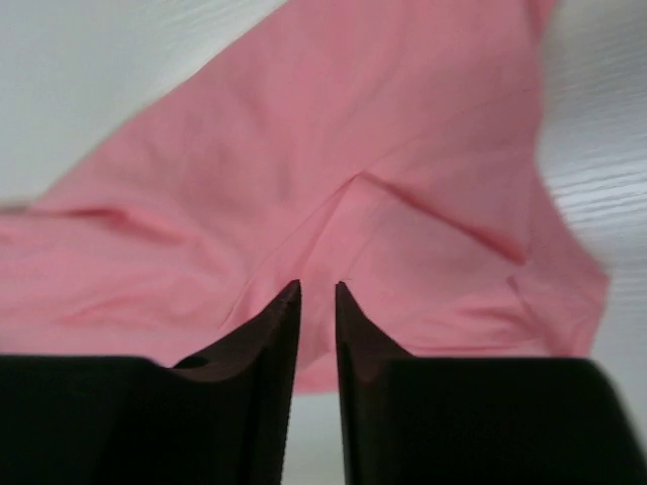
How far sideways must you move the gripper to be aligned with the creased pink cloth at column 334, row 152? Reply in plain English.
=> The side offset from the fingertips to the creased pink cloth at column 334, row 152 works out to 6 millimeters to the right.
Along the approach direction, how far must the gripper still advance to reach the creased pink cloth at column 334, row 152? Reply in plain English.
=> Projected onto the approach axis, the distance from the fingertips to the creased pink cloth at column 334, row 152 comes to 73 millimeters.
